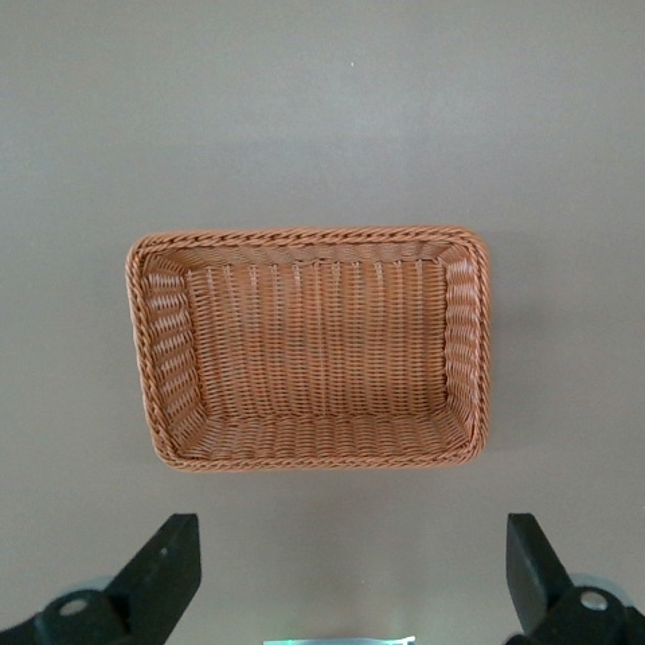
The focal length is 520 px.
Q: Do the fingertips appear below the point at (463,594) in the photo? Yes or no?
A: No
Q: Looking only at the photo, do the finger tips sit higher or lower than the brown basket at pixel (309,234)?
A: Lower
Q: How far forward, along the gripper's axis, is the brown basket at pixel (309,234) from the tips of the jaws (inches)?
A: Roughly 13.0 inches
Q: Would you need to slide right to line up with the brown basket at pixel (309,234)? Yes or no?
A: No
